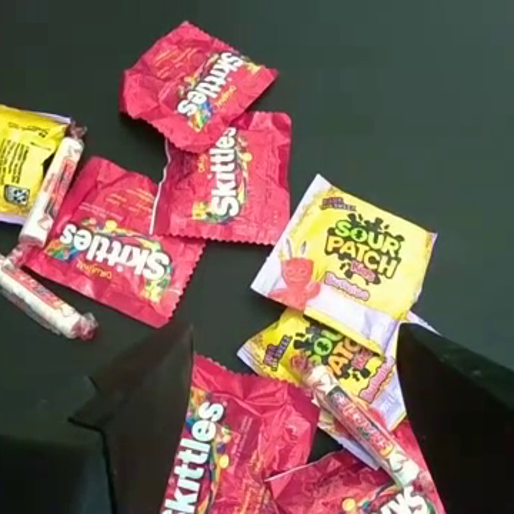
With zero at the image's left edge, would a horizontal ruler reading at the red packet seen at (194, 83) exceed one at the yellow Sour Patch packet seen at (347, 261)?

no

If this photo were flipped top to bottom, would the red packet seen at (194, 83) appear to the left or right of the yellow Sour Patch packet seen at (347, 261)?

left

